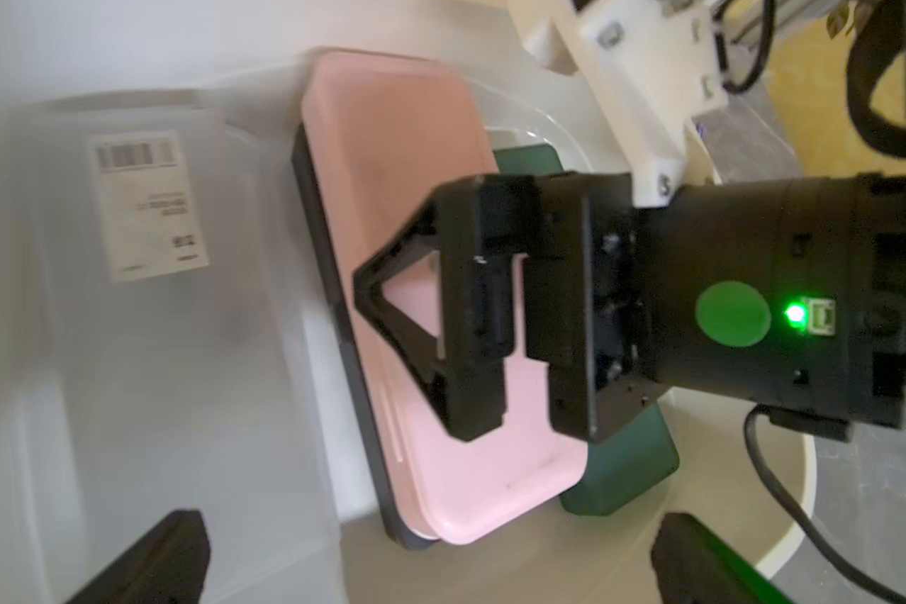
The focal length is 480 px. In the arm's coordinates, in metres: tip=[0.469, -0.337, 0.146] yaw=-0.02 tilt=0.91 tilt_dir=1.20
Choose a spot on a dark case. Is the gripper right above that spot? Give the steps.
Dark case: at (328, 269)
Spot straight below the gripper: (322, 506)
Offset right in the picture ≈ 0.001 m
Offset up in the picture ≈ 0.095 m
Picture right, in the arm's axes = (cos(yaw), sin(yaw)) = (cos(-0.02), sin(-0.02)) = (1.000, -0.020)
Picture up, in the arm's axes = (-sin(yaw), cos(yaw)) = (0.020, 1.000)
Move = offset right × picture right + offset up × picture up = 0.001 × (1.000, -0.020) + 0.095 × (0.020, 1.000) = (0.003, 0.095) m
Target = tip + move = (0.469, -0.337) + (0.003, 0.095) = (0.472, -0.242) m
Length of the move = √(0.003² + 0.095²) = 0.095 m
Lined up (within 0.02 m)? 0.095 ≥ 0.02, so no
